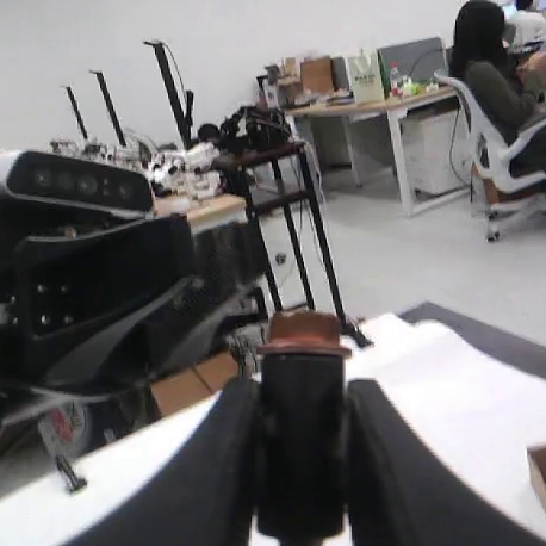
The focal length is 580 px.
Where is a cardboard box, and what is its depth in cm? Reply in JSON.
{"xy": [180, 390], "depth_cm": 208.4}
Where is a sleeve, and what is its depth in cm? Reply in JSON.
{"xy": [512, 107], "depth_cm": 294.9}
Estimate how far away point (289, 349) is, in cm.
11.6
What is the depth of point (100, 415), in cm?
211.8
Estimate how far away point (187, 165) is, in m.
2.19
